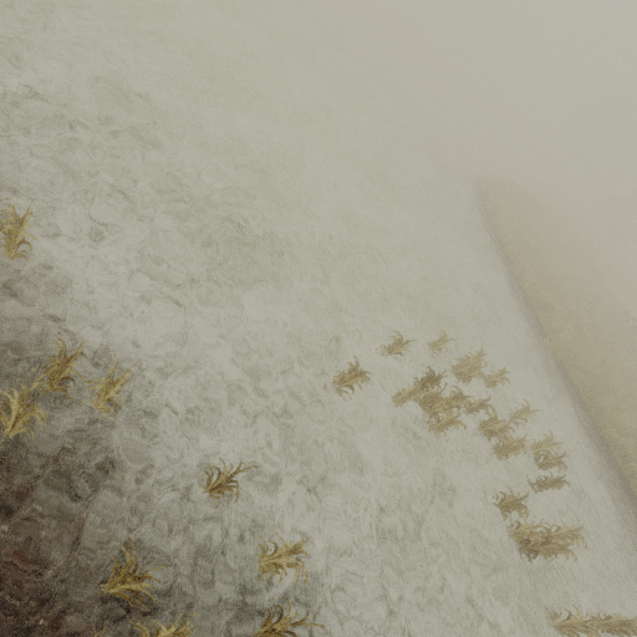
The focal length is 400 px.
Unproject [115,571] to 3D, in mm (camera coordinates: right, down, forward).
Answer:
(-1510, 1878, 2791)

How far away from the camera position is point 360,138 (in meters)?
13.8

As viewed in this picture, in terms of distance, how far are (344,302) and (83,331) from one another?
15.5 feet

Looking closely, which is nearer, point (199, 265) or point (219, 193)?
point (199, 265)

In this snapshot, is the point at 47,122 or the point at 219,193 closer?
the point at 47,122

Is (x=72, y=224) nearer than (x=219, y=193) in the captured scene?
Yes

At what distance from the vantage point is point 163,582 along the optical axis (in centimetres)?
322

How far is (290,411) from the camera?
208 inches

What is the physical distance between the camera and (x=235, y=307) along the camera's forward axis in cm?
575

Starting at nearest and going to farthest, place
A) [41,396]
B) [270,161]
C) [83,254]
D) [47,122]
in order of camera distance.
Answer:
[41,396] < [83,254] < [47,122] < [270,161]

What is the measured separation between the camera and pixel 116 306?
14.5 ft

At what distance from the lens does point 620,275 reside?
107 feet

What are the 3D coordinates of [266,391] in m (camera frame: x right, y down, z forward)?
(-0.70, 0.98, 5.22)

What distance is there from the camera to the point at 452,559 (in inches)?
225

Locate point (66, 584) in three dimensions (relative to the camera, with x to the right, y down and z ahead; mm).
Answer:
(-1884, 1985, 2790)

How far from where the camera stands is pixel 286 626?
3.07 metres

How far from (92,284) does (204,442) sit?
2.18 m

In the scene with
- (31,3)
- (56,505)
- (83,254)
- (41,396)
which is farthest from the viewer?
(31,3)

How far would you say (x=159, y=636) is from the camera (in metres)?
2.68

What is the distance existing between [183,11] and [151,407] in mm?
11231
